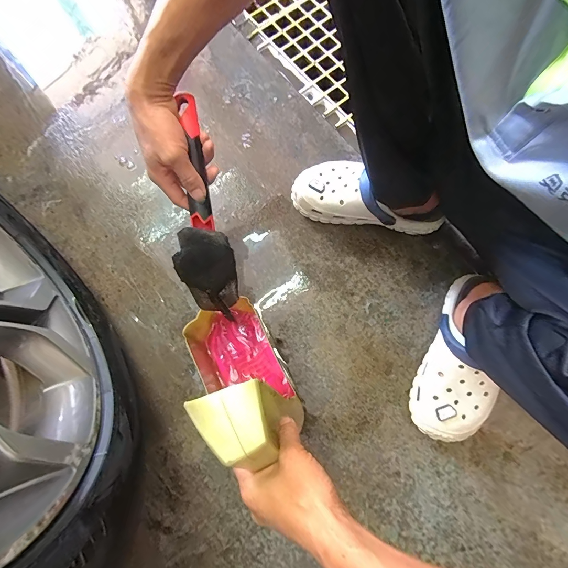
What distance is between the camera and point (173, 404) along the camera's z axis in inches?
20.82

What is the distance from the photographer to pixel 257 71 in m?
0.673

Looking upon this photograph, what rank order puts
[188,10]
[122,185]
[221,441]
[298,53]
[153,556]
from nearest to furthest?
[221,441]
[188,10]
[153,556]
[122,185]
[298,53]

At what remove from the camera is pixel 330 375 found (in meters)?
0.537

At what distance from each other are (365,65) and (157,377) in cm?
53.3

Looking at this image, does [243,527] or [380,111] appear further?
[243,527]

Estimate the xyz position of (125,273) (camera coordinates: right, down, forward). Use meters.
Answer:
(-0.295, -0.019, 0.581)

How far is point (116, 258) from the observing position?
58.6 cm

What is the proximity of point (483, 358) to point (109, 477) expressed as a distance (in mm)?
438

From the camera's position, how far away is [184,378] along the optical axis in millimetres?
536

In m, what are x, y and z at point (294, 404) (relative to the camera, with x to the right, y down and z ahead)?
(0.014, 0.157, 0.406)

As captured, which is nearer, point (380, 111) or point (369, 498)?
point (380, 111)

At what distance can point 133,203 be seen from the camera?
0.606 m

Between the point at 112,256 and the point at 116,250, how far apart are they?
0.040ft

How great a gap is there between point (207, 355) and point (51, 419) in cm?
21.8

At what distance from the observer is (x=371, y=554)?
23.4 centimetres

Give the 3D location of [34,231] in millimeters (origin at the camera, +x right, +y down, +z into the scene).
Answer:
(-404, -85, 504)

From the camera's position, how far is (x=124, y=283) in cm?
57.7

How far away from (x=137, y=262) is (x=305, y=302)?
0.324 metres

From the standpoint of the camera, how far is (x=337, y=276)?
22.54 inches

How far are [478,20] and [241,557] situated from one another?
0.674 metres

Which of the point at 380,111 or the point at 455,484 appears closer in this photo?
the point at 380,111

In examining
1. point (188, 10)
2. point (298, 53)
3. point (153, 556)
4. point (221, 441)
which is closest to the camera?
point (221, 441)
